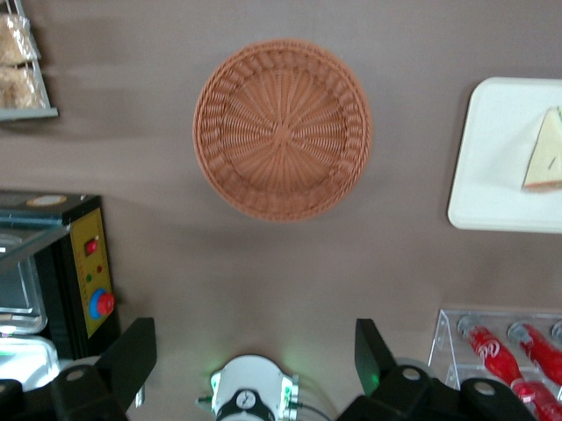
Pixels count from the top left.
Q: Judging by the image, how wide do you think the round reddish-brown basket is in centimetres? A rough figure will do.
A: 29 cm
Q: What depth does the camera see the round reddish-brown basket at in centimetres? A rough figure will do.
A: 60 cm
